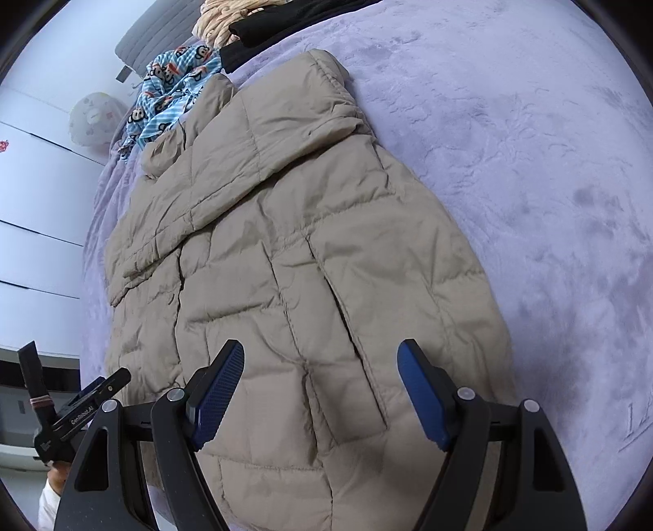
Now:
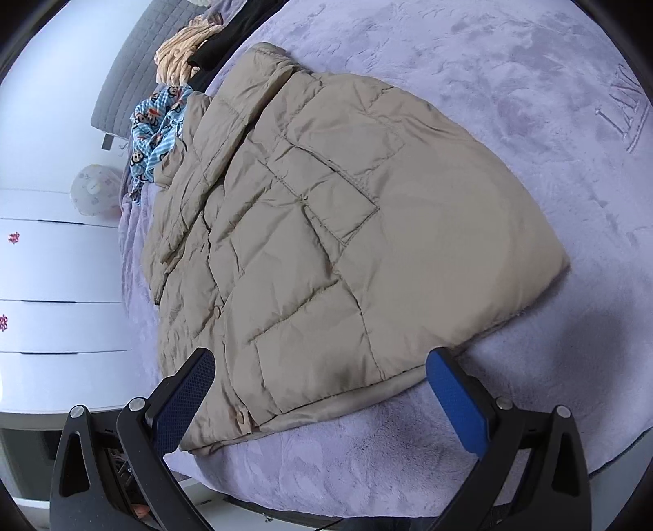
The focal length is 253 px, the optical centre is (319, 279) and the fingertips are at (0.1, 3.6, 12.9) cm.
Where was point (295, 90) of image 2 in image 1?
[346, 170]
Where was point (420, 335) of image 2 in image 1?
out of view
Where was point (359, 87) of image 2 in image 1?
[442, 244]
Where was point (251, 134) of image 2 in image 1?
[264, 196]
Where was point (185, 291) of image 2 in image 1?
[144, 341]
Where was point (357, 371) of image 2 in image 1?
out of view
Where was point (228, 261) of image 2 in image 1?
[198, 354]
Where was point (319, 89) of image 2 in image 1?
[382, 194]
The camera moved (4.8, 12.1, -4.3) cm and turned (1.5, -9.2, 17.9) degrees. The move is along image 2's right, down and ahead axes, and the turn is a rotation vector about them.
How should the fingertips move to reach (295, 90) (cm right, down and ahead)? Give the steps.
In image 1: (346, 170)
Lens distortion: too large to triangulate
Depth by eye ≈ 21.4 cm
Right of the camera ≈ -2.6 cm
Down from the camera ≈ -20.3 cm
From the fingertips = (right, down, depth) - fingertips = (-2.6, -20.3, 21.4) - (0.1, 3.6, 12.9) = (-2.7, -23.9, 8.5) cm
Would closing now pinch that exact spot? no
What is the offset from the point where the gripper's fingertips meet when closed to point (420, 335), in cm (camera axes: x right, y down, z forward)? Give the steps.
In image 1: out of view, so can't triangulate
Depth by eye ≈ 11.9 cm
Right of the camera ≈ 5.1 cm
Down from the camera ≈ 2.8 cm
From the fingertips = (right, down, depth) - fingertips = (5.1, 2.8, 11.9) - (0.1, 3.6, 12.9) = (5.0, -0.8, -1.0) cm
Would closing now pinch that exact spot? maybe
